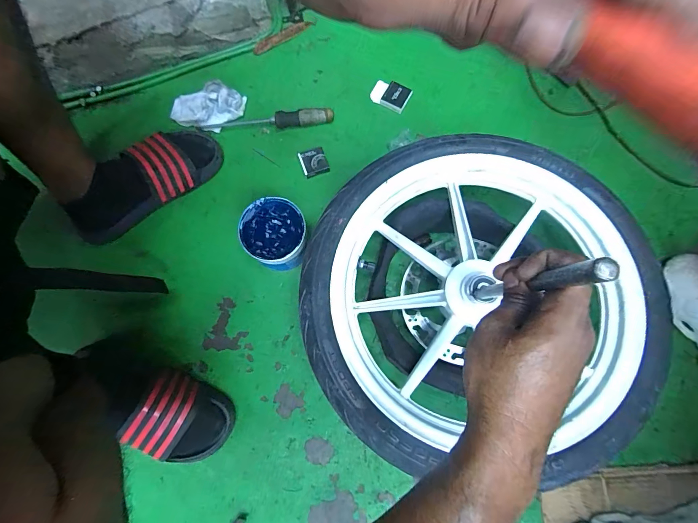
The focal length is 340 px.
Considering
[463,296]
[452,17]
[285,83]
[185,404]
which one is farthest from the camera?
[285,83]

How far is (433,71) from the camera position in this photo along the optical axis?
2.197 feet

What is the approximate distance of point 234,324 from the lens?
57.2cm

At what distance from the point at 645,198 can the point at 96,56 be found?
1.035m

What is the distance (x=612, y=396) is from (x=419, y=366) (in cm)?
22.0

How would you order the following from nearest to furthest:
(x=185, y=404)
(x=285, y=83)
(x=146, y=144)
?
(x=185, y=404) < (x=146, y=144) < (x=285, y=83)

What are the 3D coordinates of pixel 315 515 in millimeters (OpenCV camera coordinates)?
(-51, 387, 514)

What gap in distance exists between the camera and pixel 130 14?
0.578 metres

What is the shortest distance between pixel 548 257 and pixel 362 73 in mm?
583

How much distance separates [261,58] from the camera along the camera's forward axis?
676 mm

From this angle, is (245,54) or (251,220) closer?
(251,220)

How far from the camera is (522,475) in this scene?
19.7 cm

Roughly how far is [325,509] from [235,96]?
71.9 centimetres

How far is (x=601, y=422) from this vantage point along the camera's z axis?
38.2 cm

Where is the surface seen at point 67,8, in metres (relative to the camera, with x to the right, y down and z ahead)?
(-0.486, -0.438, 0.581)

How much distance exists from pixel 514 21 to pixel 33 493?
1.116 ft

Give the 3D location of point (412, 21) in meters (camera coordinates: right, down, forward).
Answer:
(0.020, -0.074, 0.104)

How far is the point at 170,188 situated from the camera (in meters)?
0.601

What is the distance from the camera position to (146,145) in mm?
582

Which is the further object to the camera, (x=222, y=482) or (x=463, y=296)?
(x=222, y=482)

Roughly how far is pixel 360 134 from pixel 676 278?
58.3 centimetres

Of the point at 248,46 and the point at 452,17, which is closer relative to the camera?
the point at 452,17

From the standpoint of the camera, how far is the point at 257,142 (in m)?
0.641
